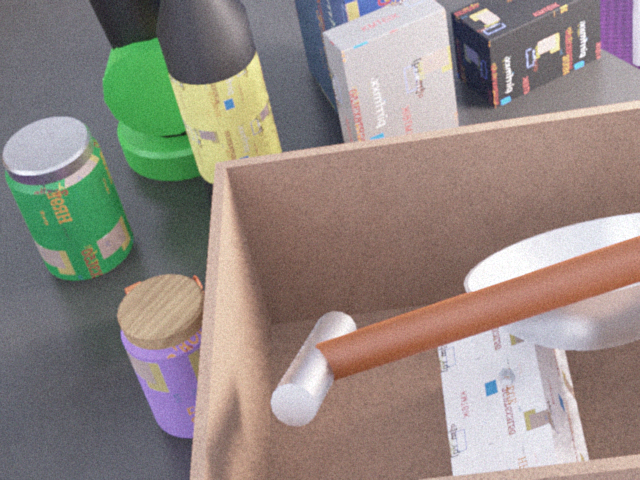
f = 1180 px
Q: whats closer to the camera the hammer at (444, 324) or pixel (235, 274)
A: The hammer at (444, 324), it seems.
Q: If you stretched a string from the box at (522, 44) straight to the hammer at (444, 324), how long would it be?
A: About 47.7 cm apart.
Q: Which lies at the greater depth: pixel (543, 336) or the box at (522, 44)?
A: The box at (522, 44) is the farther one.
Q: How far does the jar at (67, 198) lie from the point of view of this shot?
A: About 96.7 cm from the camera.
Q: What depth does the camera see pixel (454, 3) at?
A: Approximately 125.4 cm.
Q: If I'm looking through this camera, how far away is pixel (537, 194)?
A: Around 86.1 cm.
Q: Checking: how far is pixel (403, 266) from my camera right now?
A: 90.9 cm.
